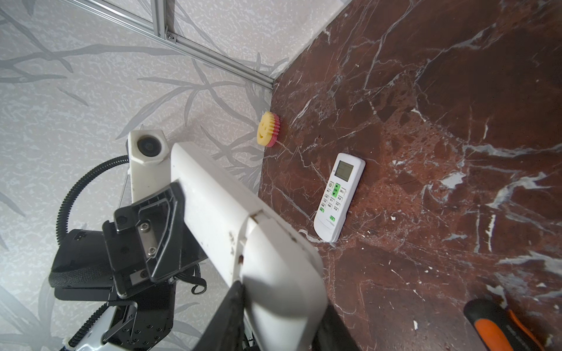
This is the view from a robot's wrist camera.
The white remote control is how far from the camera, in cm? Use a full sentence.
The distance between the lens and the white remote control is 33.3 cm.
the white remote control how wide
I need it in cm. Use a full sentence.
The white remote control is roughly 5.3 cm across.
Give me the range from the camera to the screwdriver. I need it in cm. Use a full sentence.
The camera sees the screwdriver at a depth of 15.3 cm.
